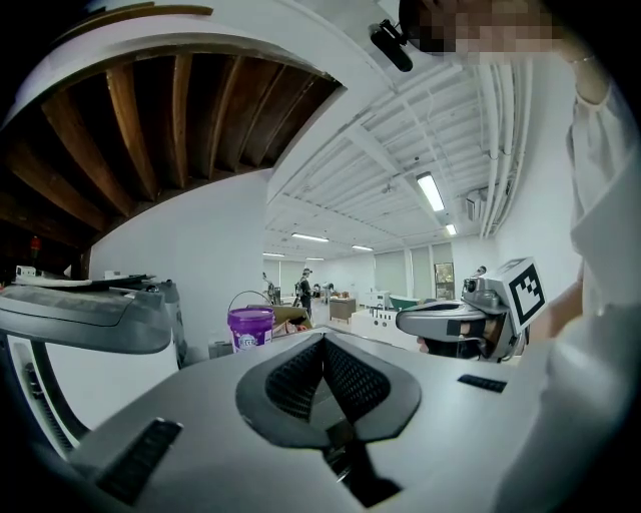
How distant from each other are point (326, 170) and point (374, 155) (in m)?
0.764

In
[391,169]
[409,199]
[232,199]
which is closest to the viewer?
[232,199]

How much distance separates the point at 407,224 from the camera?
3724mm

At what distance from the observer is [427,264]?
4.591m

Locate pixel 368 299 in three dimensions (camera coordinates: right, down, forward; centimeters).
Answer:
(191.8, 166.9, 573.8)

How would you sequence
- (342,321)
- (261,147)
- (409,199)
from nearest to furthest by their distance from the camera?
(261,147) → (409,199) → (342,321)

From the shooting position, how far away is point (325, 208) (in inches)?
122.64

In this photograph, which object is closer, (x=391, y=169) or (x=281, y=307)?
(x=281, y=307)

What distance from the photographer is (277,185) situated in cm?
188.9

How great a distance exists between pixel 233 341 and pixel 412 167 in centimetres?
254.2

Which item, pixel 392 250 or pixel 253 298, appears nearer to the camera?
pixel 253 298

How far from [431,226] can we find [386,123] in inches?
140.59

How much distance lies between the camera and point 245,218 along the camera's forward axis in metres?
1.509

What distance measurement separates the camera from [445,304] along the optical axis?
0.174 meters

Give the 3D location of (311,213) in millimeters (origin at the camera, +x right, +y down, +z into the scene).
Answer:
(-156, -863, 2931)

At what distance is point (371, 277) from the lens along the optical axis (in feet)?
18.233

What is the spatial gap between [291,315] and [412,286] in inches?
196.84

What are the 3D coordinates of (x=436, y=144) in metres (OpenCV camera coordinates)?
(1.377, -1.334, 1.274)

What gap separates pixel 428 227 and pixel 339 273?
3646 millimetres

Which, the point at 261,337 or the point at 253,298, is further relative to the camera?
the point at 253,298

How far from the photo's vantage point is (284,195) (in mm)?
2523

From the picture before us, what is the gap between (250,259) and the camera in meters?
1.519

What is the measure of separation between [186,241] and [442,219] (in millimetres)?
5031
